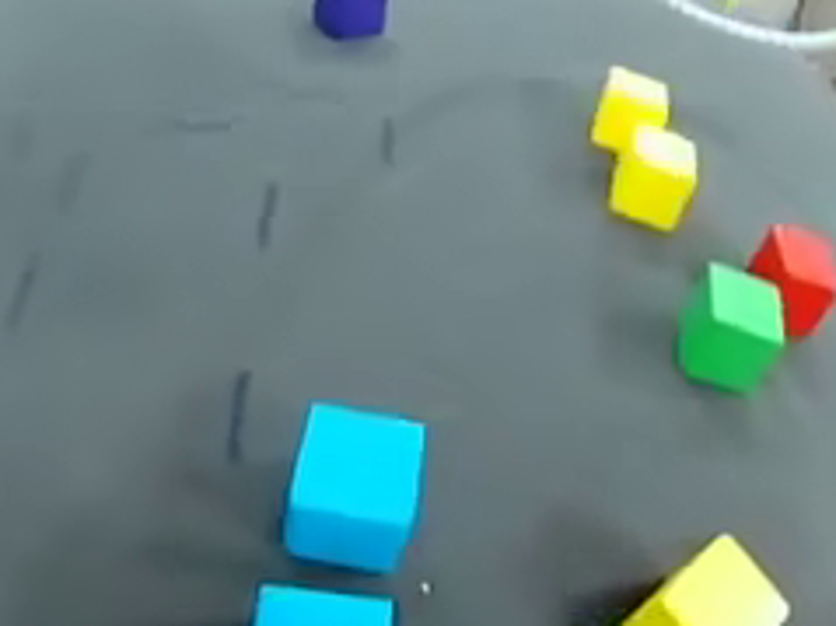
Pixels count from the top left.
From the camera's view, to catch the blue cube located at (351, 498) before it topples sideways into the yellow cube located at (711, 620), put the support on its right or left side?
right
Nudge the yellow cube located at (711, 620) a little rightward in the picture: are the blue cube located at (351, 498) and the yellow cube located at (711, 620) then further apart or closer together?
further apart
